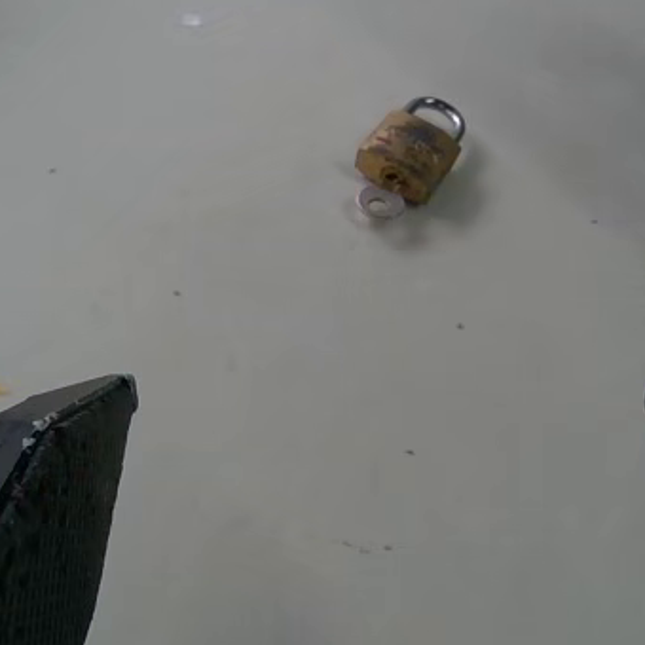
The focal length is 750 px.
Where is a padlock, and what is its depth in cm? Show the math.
Pixel: (410, 152)
Endpoints: (382, 123), (447, 172)
Apparent span = sqrt((447 - 382)^2 + (172 - 123)^2) = 81 px
Physical span: about 2.4 cm
Distance from the camera = focal length * physical span / apparent span = 750 * 2.4 / 81 = 22.2 cm
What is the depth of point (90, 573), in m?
0.084
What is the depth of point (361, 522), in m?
0.150
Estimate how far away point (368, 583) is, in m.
0.141
